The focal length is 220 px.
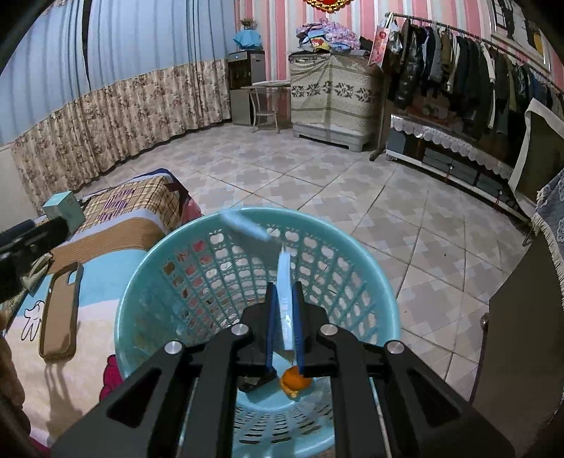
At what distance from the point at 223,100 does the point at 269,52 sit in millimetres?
896

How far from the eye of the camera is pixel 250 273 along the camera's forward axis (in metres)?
0.300

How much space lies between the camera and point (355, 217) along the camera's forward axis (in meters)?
1.052

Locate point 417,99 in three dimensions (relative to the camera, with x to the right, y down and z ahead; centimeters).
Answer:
(120.6, -118.4, 140.1)

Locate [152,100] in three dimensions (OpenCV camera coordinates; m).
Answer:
(-1.483, -1.487, 1.802)

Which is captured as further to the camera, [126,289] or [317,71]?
[317,71]

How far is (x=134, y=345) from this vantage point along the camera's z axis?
138 millimetres

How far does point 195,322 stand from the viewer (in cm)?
26.1

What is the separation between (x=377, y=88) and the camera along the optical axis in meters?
1.425

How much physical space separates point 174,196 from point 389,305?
0.450 m

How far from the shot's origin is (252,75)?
83.21 inches

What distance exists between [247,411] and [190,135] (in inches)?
111.91

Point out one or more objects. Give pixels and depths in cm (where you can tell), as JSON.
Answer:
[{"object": "blue sheet", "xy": [247, 227]}, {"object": "blanket", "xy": [116, 232], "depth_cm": 25.7}, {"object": "basket", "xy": [141, 282], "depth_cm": 18.0}]

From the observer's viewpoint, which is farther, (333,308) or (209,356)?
(333,308)

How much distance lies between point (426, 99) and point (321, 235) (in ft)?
6.669

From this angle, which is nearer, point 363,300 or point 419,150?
point 363,300

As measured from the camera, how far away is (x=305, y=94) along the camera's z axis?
66.36 inches

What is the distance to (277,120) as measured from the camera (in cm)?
232.8
